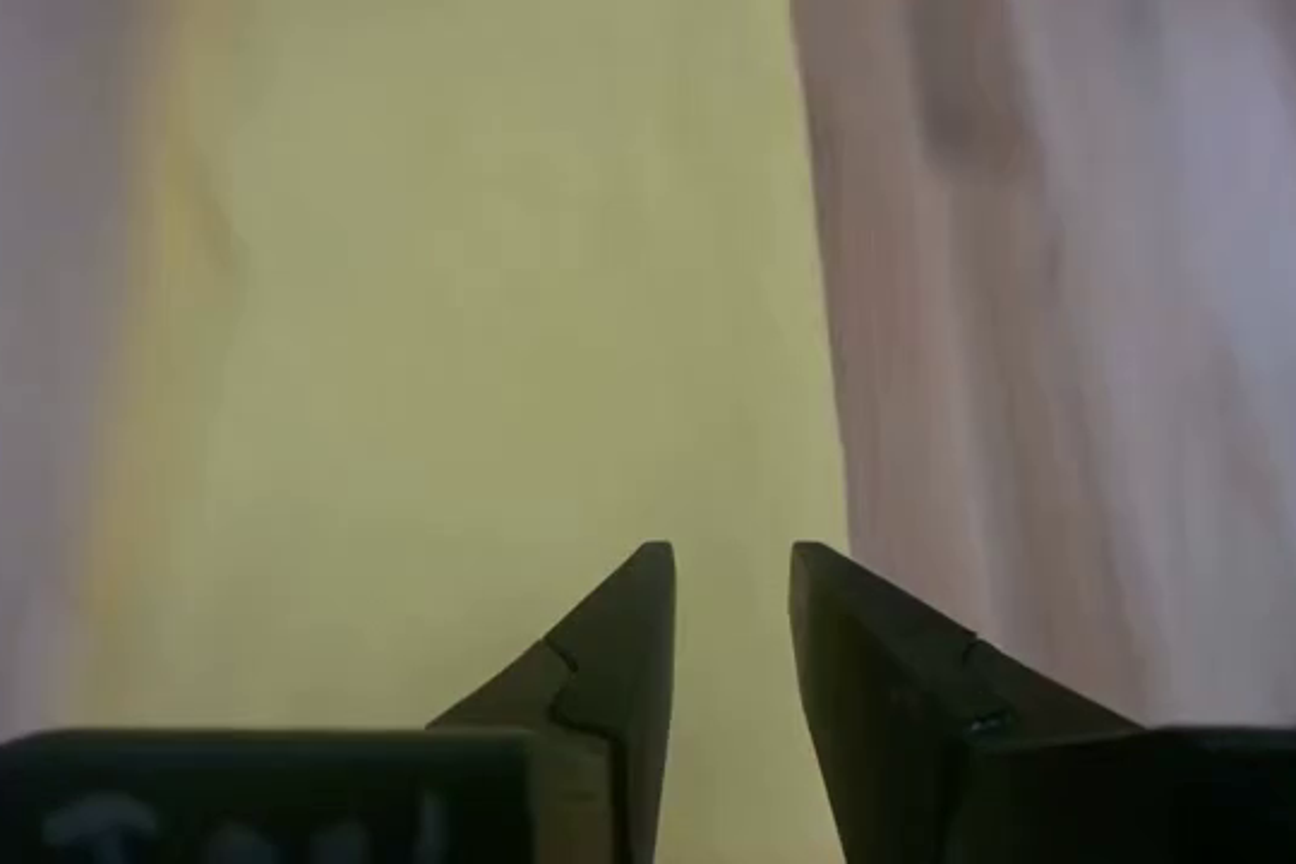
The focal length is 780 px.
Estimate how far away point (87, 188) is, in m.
0.158
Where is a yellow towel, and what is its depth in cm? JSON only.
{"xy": [476, 373], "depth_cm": 16.4}
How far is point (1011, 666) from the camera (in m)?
0.070
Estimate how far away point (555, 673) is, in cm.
6.6
